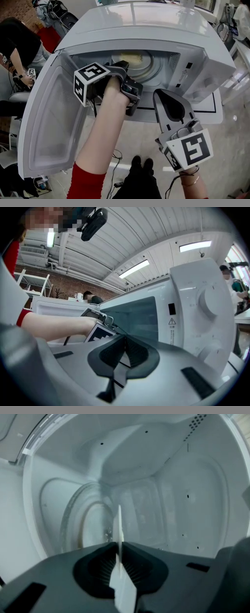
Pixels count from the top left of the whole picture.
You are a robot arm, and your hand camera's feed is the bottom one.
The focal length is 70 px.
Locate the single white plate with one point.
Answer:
(118, 523)

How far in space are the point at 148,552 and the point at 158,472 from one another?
229 mm

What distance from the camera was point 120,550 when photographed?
0.344ft

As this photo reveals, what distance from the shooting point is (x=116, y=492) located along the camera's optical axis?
0.871 ft

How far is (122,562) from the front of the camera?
0.106 meters

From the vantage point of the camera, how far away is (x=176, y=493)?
16.9cm

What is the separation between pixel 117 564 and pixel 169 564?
8.3cm

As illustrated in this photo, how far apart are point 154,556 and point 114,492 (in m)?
0.245

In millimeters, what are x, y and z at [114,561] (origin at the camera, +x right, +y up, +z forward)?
(-15, -75, 104)

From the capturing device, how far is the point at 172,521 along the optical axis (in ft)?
0.715

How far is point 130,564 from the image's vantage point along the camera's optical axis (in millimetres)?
86

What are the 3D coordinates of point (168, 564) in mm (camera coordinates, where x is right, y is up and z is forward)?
(34, -40, 49)

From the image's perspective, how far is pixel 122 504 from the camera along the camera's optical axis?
0.274 metres

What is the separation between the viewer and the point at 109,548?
0.092 meters
